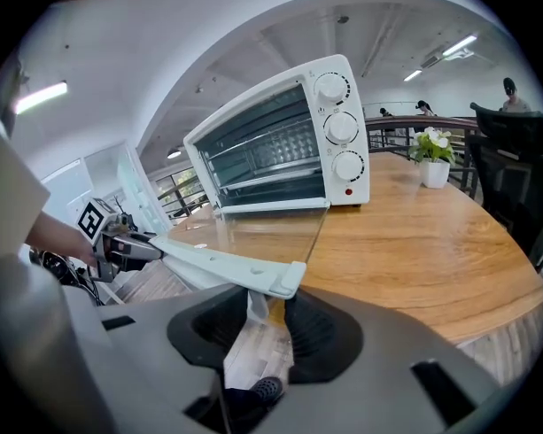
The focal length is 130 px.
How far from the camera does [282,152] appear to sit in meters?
0.47

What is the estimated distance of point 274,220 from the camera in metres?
0.31

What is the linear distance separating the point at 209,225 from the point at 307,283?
362mm

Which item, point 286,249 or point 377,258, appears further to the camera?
point 286,249

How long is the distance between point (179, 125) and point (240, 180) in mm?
5022

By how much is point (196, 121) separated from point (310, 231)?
547.1 centimetres

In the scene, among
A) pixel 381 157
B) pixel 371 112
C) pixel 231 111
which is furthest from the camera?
pixel 371 112

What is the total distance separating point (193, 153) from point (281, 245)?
1.165 feet

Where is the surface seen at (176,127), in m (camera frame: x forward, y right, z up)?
(3.410, -3.154, 2.988)

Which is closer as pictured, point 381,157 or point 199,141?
point 199,141

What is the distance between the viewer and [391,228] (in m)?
0.17

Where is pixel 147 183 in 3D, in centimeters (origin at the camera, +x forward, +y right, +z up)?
(210.6, -253.8, 68.8)

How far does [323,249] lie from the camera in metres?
0.19

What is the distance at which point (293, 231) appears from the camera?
25.1 centimetres

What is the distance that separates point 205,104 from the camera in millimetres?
3047

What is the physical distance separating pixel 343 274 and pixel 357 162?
0.17 meters

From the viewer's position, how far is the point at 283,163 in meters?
0.48

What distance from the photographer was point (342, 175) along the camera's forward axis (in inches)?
8.08

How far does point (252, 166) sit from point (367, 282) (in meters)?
0.54

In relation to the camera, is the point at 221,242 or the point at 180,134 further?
the point at 180,134

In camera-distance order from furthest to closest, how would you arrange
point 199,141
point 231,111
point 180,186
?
point 180,186, point 199,141, point 231,111

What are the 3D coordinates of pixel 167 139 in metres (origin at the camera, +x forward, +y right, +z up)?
(3.613, -3.647, 2.751)

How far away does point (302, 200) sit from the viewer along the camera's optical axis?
28.4 centimetres
